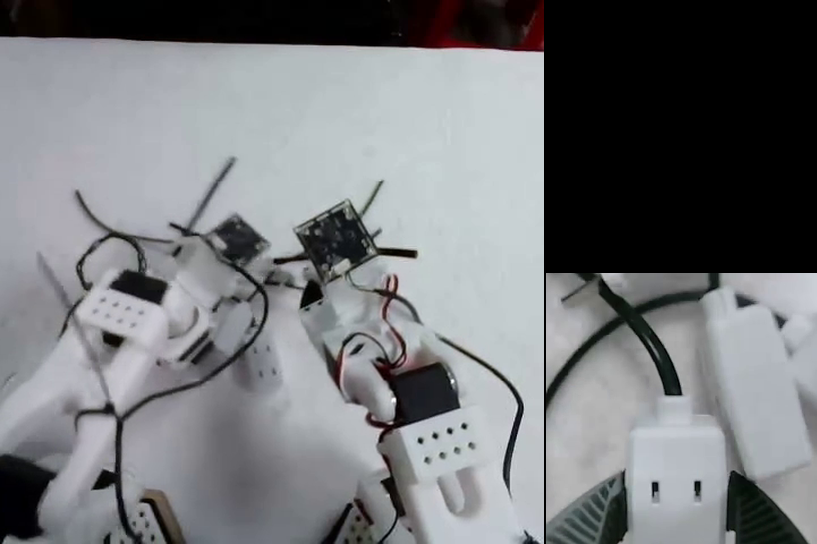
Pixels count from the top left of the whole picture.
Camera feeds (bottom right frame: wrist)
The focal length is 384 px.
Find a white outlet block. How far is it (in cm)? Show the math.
Location: (675, 513)
Endpoints: (627, 483), (727, 483)
Size in pixels = 727 − 627 = 100 px
True size ≈ 2.8 cm
Distance from the camera = focal length × true size ÷ size in pixels = 384 × 2.8 ÷ 100 = 10.8 cm
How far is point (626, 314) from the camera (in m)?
0.114
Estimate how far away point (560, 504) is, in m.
0.144
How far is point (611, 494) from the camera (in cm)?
11.3
